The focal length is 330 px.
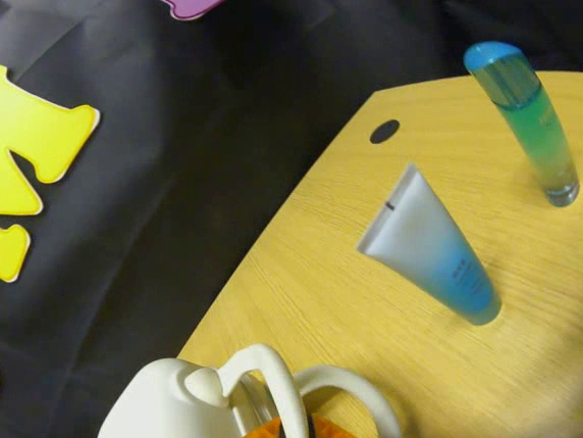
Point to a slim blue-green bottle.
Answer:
[532,120]

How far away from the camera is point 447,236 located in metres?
0.131

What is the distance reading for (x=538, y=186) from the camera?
0.211 metres

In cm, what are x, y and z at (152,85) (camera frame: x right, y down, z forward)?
(-22.5, -26.3, 46.1)

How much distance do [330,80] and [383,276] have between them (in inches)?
19.67

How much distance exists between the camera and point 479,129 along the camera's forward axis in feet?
1.023

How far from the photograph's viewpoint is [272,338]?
341mm

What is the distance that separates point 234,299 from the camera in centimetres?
47.9

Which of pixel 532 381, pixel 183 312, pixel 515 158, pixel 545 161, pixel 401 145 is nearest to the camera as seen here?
pixel 532 381

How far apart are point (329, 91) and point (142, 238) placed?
466mm

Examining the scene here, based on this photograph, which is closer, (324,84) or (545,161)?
(545,161)

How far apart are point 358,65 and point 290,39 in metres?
0.157

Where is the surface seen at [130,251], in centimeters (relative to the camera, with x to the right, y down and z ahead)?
(-25.9, 4.9, 47.5)

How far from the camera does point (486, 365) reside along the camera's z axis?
0.155 metres

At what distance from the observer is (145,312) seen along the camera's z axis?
1.627 feet

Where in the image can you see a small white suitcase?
[149, 430]

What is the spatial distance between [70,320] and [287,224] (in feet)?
1.369

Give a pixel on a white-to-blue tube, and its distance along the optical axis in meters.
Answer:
(428, 247), 0.128 meters

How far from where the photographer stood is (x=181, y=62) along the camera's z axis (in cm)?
48.2

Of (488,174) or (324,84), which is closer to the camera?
(488,174)
